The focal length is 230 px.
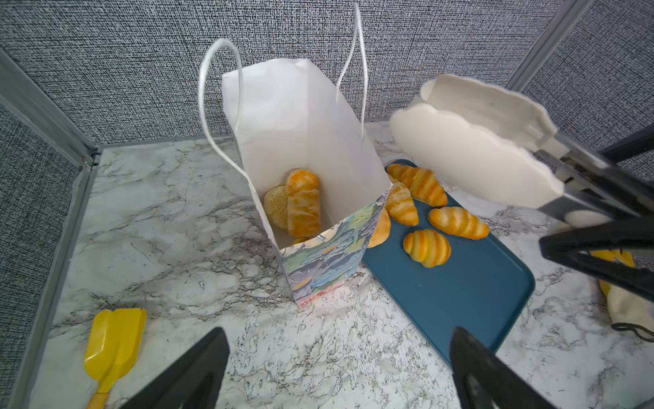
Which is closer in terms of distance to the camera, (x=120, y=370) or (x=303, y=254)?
(x=303, y=254)

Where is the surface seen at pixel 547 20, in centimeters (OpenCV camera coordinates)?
(56.3, -47.5, 60.9)

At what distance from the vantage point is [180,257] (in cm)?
41.4

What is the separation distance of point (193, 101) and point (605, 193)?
0.674m

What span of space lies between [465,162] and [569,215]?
6.4 cm

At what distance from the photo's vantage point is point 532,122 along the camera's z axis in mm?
156

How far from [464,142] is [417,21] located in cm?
57.0

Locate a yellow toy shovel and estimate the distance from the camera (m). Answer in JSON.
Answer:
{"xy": [113, 340], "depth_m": 0.331}

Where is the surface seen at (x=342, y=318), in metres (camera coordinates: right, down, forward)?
(0.010, 0.177, 0.395)

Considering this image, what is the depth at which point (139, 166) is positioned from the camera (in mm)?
497

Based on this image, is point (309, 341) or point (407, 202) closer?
point (309, 341)

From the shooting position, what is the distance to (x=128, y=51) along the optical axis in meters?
0.423

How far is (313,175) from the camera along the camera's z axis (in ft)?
1.320

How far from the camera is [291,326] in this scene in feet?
1.247

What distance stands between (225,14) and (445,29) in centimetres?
50.0

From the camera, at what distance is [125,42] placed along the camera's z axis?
41.2 centimetres

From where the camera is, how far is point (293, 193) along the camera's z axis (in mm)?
392

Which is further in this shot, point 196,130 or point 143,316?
point 196,130
